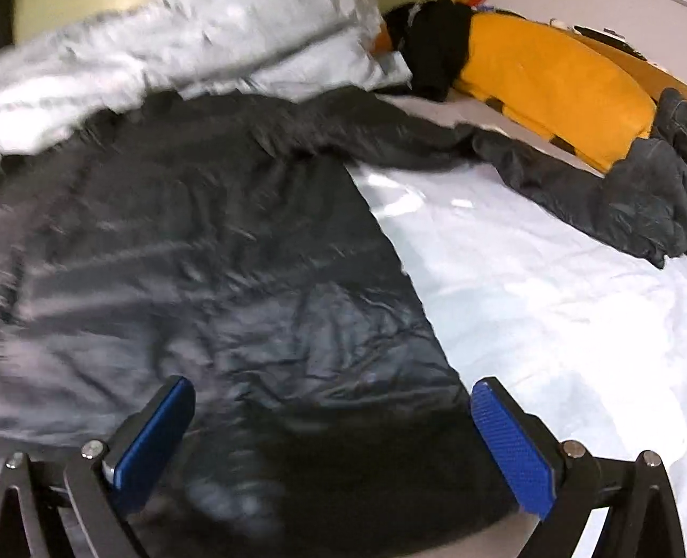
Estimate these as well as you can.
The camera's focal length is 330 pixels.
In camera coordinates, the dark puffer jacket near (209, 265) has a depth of 18.6 cm.
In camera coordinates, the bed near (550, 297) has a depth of 18.8 cm.
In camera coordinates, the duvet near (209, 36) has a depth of 40.9 cm.
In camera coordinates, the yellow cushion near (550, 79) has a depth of 41.3 cm.
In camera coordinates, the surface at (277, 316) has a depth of 16.3 cm.
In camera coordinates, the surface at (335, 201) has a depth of 23.3 cm.
